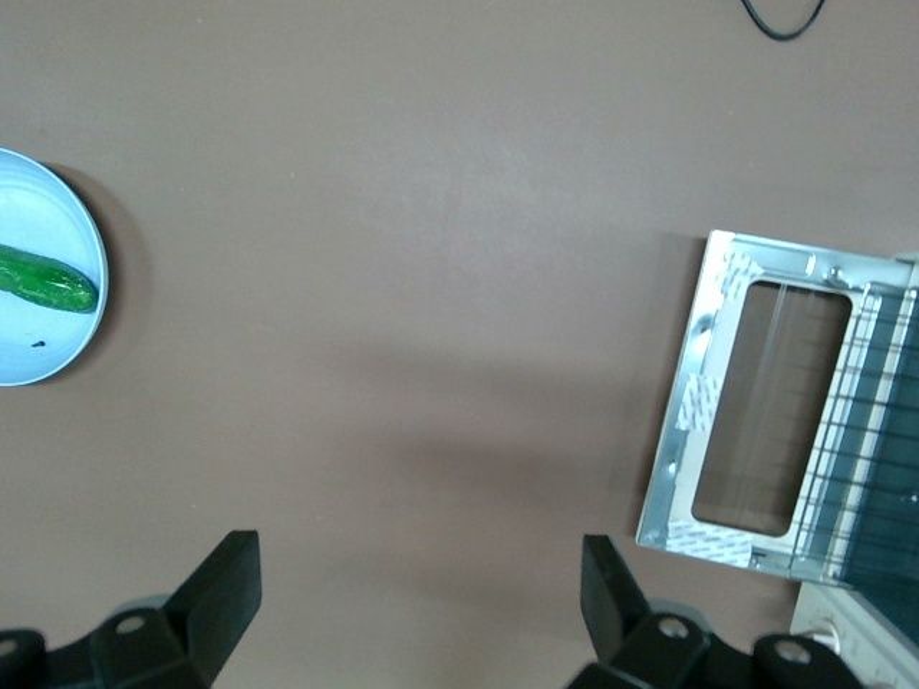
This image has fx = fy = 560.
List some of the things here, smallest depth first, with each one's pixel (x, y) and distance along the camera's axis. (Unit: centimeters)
green pepper: [45, 282]; 51.3 cm
light blue plate: [40, 214]; 53.5 cm

